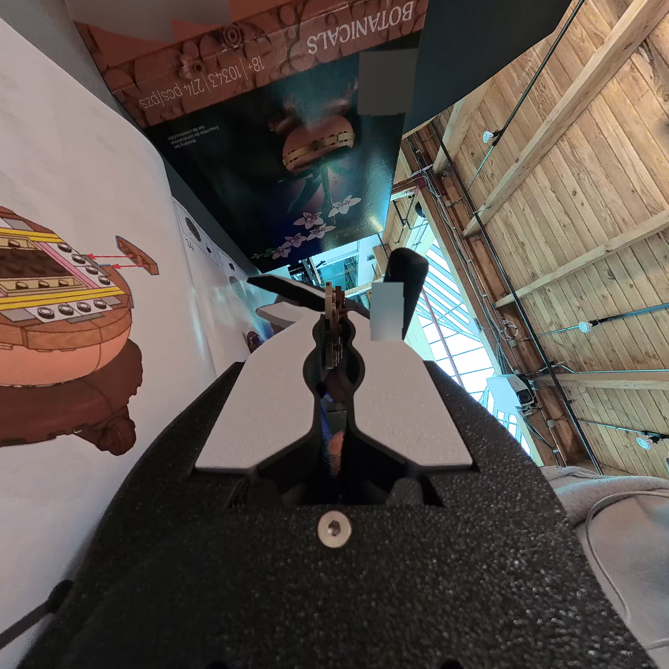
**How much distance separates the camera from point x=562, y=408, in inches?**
approximately 149.9 in

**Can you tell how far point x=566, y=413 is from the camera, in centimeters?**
approximately 378.8 cm

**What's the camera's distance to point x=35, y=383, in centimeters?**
approximately 6.6 cm

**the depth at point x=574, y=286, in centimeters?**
approximately 315.1 cm

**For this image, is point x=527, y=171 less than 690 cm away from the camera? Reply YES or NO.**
YES

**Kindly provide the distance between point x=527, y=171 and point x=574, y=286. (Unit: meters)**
approximately 1.410 m

